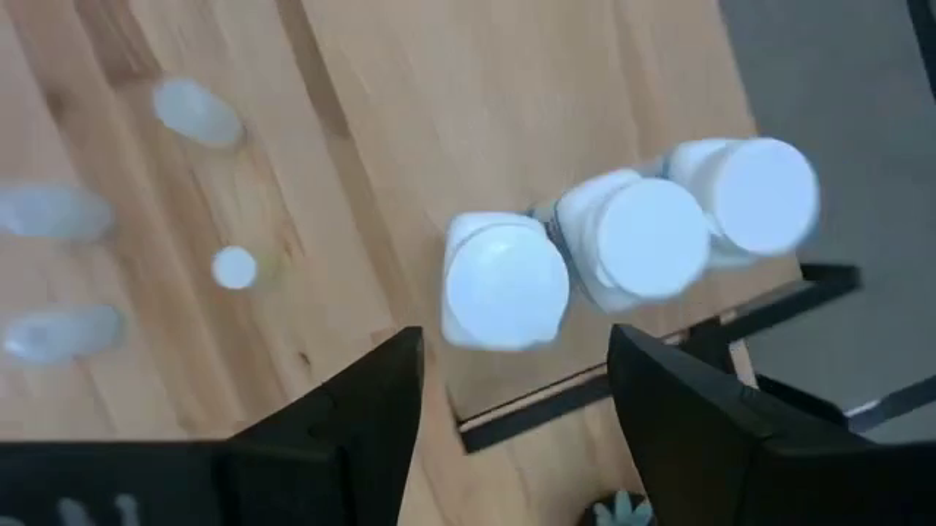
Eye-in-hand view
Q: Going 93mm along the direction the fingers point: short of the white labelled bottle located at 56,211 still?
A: yes
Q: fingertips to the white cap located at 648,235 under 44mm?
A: no
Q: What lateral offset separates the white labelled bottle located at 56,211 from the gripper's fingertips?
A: 269mm left, approximately.
